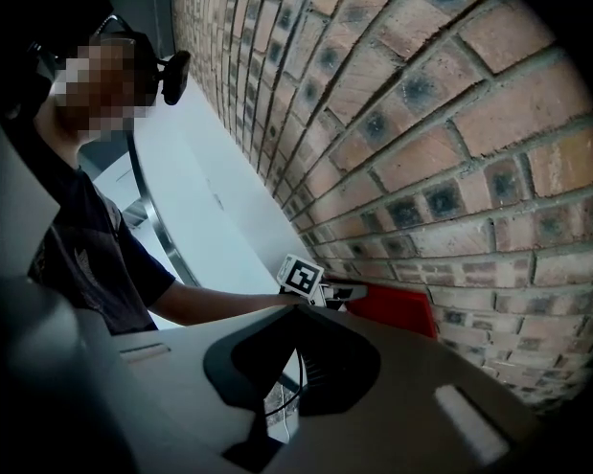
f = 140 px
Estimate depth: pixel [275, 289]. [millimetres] approximately 629 mm
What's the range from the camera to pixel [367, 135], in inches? approximately 6.4 in
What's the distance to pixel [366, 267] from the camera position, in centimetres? approximately 33.8 cm
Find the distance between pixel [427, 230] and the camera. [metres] approximately 0.165 m
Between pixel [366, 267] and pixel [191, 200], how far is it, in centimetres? approximately 76.9 cm
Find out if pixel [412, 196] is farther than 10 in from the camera no
